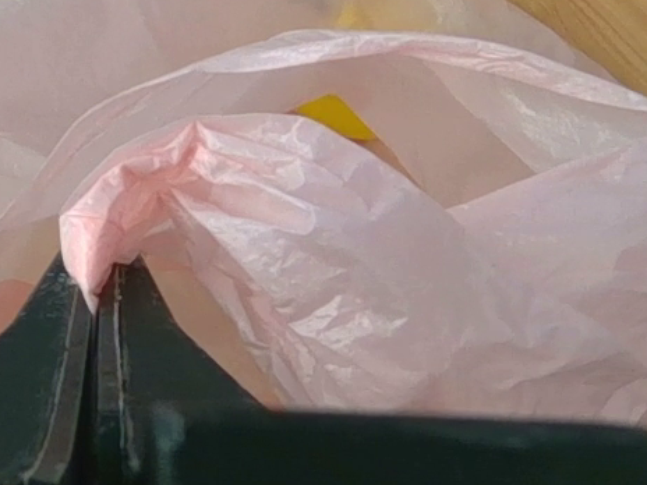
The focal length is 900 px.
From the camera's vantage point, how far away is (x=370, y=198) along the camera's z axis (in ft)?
0.48

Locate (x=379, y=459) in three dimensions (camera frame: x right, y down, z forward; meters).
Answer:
(0.002, 0.008, 0.035)

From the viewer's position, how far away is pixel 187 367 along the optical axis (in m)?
0.09

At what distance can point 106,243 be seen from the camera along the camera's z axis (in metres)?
0.12

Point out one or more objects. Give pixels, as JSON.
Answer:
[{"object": "thin pink plastic bag", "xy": [472, 275]}]

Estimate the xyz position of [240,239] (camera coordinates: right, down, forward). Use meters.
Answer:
(-0.013, -0.001, 0.141)

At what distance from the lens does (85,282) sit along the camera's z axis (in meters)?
0.12

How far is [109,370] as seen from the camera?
9.2 cm

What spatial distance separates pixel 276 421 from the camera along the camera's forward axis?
3.5cm

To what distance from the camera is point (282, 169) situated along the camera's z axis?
0.14m

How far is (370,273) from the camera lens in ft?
0.48
